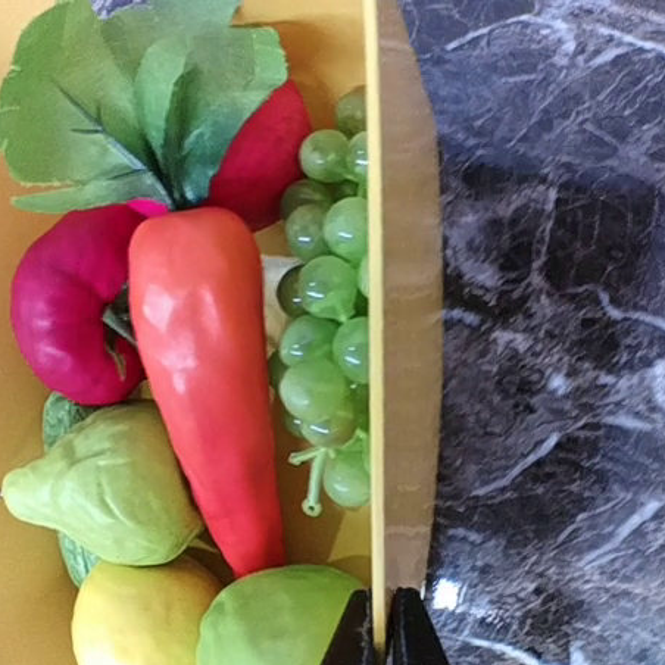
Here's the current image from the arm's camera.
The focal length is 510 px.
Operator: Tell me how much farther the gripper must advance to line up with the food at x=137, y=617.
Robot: 3.3 centimetres.
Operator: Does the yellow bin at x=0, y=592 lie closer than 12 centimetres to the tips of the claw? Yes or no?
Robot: No.
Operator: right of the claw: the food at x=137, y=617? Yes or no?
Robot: No.
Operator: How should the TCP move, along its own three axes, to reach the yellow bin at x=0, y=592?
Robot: Left: 18.1 centimetres; down: 8.8 centimetres; forward: 4.4 centimetres.
